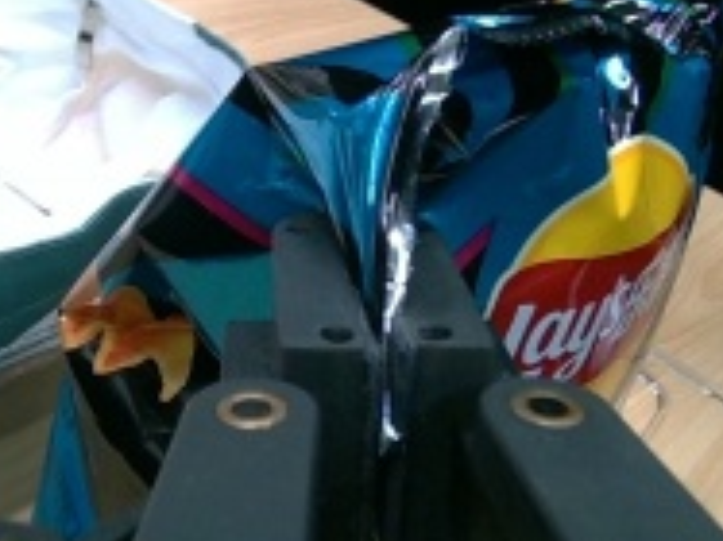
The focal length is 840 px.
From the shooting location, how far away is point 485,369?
0.276ft

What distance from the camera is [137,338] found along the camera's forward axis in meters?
0.141

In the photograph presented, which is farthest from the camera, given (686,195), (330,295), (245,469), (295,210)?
(686,195)

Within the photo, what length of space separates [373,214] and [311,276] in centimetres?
1.0

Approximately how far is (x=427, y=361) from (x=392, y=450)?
0.035ft

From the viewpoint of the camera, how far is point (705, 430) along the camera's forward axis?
1.220 feet

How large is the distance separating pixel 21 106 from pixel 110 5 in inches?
2.60

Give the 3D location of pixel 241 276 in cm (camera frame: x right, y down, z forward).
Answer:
(-1.9, 0.1, 12.9)

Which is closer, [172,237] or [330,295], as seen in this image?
[330,295]

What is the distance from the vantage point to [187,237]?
13.2cm

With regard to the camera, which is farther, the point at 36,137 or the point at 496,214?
the point at 36,137

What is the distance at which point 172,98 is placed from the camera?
1.147 ft

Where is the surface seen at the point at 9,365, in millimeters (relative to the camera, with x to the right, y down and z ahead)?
(-130, 35, 298)

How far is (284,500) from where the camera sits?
2.44 inches

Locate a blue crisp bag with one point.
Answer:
(562,187)

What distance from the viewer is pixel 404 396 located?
8.6 centimetres

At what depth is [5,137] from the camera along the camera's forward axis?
0.369m
